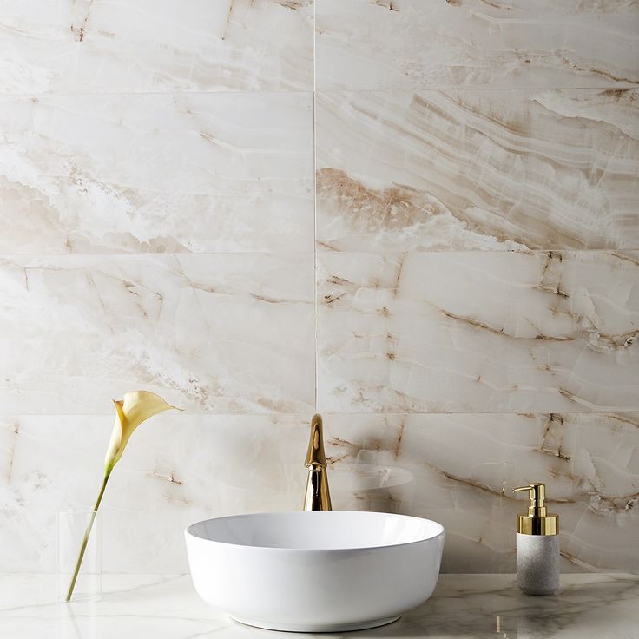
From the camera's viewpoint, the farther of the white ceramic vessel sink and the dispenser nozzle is the dispenser nozzle.
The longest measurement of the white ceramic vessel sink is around 0.4 meters.
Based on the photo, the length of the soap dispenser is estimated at 0.2 meters.
